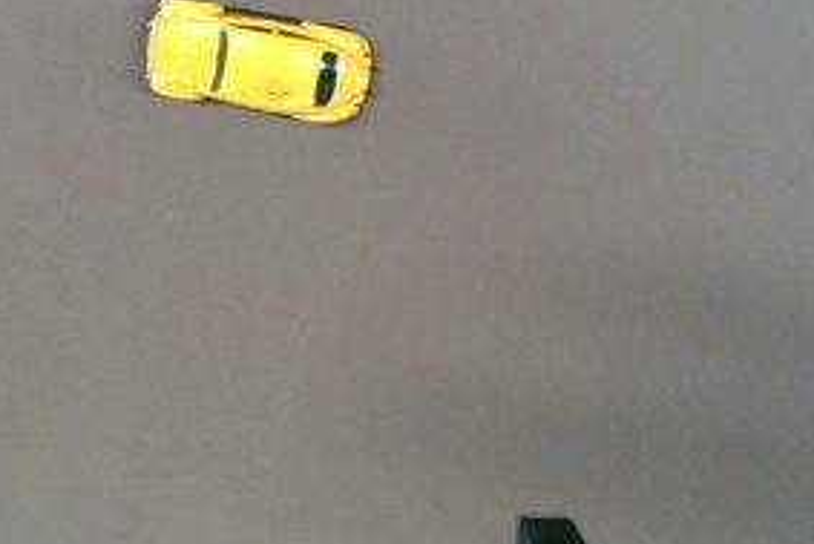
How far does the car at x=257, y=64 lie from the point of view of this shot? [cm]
around 50.5 cm
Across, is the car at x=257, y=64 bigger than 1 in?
yes
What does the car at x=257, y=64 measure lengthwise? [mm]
around 108 mm
